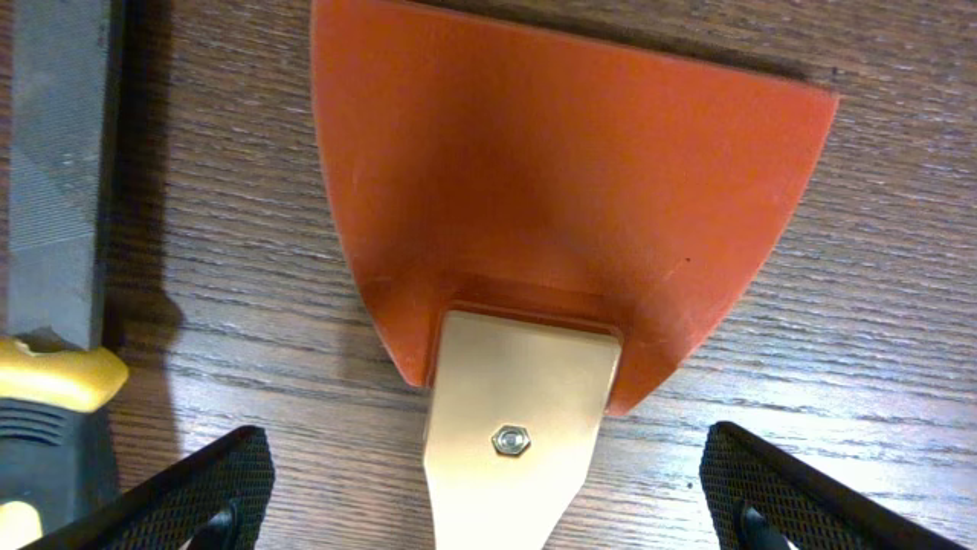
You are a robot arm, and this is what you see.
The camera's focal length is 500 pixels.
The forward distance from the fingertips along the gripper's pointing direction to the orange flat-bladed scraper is 22 mm.
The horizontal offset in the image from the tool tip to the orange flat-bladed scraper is 16 mm right.
